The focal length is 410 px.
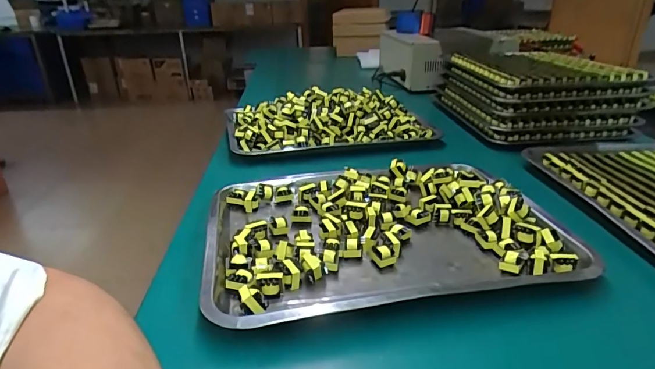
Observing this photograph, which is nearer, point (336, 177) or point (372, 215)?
point (372, 215)

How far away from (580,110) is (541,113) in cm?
6.8

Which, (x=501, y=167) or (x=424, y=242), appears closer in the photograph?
(x=424, y=242)

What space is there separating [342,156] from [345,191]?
0.635 feet

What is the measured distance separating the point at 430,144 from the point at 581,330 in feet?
1.451

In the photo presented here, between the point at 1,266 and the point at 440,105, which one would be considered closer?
the point at 1,266

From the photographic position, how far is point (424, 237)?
1.608ft

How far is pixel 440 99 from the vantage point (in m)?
1.034

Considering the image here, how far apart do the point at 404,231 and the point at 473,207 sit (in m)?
0.101

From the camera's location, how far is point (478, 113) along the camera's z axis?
82.0 centimetres

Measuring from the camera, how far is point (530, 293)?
367 mm

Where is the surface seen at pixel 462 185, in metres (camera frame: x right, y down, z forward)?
(0.170, 0.002, 0.523)

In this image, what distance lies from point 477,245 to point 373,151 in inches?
12.21

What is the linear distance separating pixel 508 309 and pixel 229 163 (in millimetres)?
476

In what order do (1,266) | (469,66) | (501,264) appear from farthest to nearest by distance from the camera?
(469,66), (501,264), (1,266)

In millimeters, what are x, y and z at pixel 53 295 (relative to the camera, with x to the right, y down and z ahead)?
(-184, 75, 279)

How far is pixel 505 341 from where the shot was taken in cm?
35.0

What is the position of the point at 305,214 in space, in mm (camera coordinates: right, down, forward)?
(-27, 36, 504)

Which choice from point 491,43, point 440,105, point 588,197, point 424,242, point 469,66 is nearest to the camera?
point 424,242

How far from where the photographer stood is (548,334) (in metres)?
0.356

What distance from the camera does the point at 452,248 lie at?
1.531ft

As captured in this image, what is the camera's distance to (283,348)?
32.8 centimetres

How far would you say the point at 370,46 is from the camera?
1659 mm
